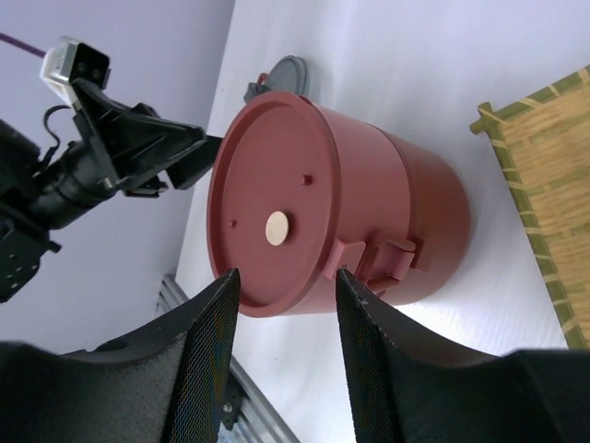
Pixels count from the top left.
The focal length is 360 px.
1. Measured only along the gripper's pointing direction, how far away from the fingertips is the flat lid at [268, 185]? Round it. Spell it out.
ten centimetres
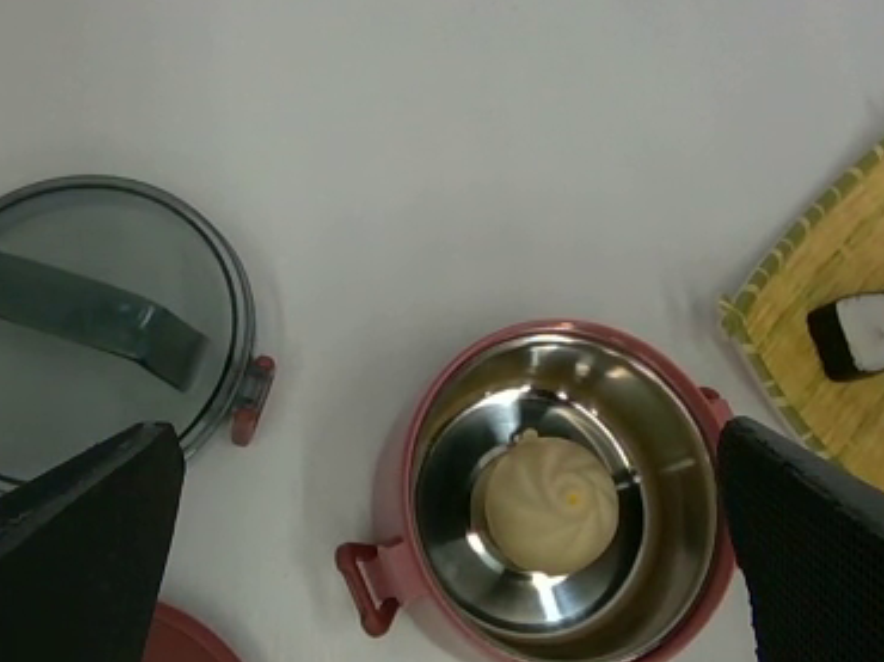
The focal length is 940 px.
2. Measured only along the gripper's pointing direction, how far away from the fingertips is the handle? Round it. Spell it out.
fourteen centimetres
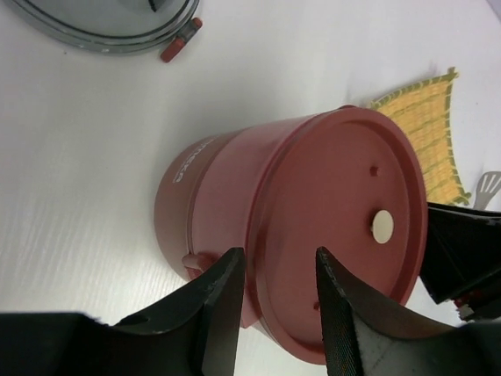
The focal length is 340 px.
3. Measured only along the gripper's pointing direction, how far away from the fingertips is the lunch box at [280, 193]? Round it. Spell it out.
three centimetres
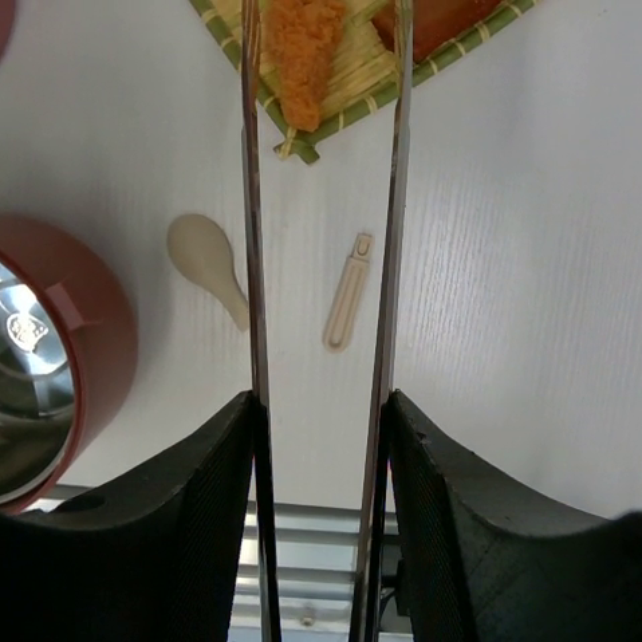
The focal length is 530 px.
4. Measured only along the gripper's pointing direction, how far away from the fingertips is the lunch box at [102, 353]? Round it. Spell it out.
seven centimetres
